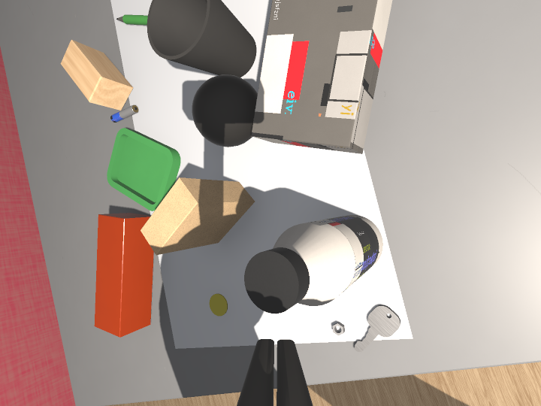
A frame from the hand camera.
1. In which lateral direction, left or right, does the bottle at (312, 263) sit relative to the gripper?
right
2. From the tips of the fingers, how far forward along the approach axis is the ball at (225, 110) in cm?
19.9 cm
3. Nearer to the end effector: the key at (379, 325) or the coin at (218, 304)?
the key
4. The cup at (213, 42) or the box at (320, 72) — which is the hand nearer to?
the box
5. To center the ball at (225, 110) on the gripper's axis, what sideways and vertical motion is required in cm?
4.6 cm left, 5.1 cm up
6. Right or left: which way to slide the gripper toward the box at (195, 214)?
left
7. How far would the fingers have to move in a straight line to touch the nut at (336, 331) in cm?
19.2 cm
